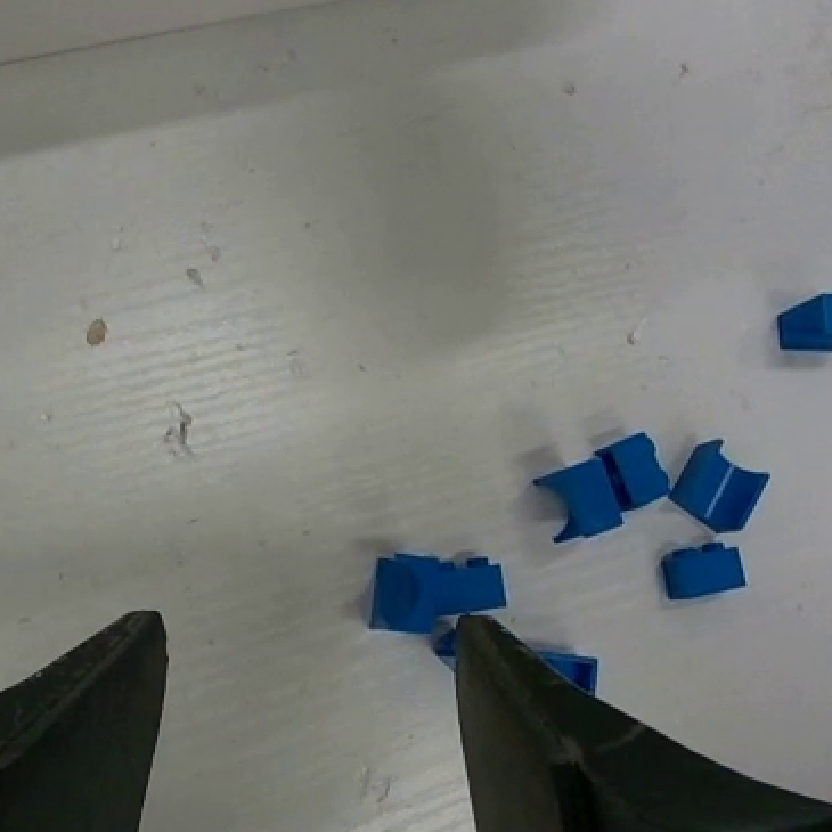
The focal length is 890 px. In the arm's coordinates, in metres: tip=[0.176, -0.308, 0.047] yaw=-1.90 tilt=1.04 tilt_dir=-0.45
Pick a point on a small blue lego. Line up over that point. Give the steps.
Small blue lego: at (810, 329)
Where the gripper would land: (288, 639)
Error right in the image ~ 0.125 m
Error up in the image ~ 0.074 m
Image right, in the arm's axes = (cos(yaw), sin(yaw)) = (cos(-1.90), sin(-1.90)) = (-0.323, -0.946)
Image up, in the arm's axes = (-sin(yaw), cos(yaw)) = (0.946, -0.323)
Move = error right * image right + error up * image up = 0.125 * (-0.323, -0.946) + 0.074 * (0.946, -0.323) = (0.030, -0.142) m
New position = tip + move = (0.176, -0.308) + (0.030, -0.142) = (0.206, -0.450) m
Length of the move = sqrt(0.030**2 + (-0.142)**2) = 0.145 m
Lined up to begin with (within 0.02 m)? 0.145 >= 0.02, so no
